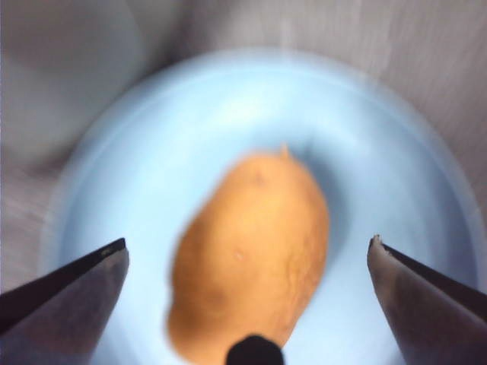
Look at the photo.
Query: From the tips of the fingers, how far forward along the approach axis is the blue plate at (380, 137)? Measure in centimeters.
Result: 5.4
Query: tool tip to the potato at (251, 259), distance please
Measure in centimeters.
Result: 1.0
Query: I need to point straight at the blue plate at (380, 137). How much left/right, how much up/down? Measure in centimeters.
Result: 6.6 right, 3.1 up
